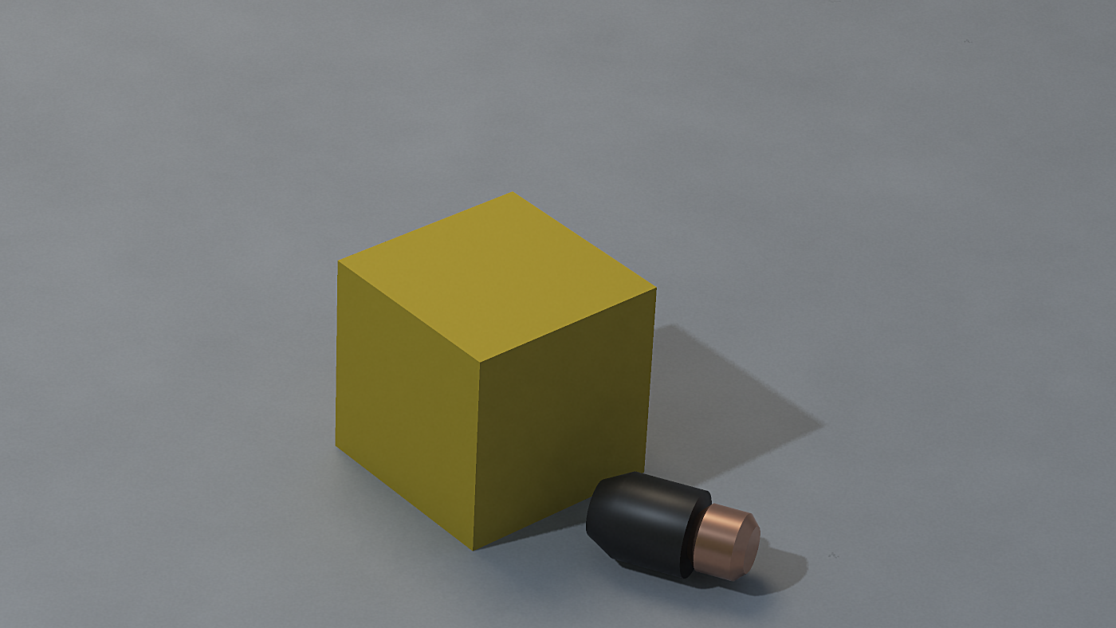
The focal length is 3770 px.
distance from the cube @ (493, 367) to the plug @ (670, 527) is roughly 5.6 cm
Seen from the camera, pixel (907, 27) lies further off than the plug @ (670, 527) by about 24.4 cm.
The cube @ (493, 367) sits 86.8 cm from the camera.
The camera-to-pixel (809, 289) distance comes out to 99.7 cm.
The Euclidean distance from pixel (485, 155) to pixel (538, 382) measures 17.8 cm.
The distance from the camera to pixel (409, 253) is 90.2 cm.
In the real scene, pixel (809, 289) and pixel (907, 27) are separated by 15.1 cm, point to point.
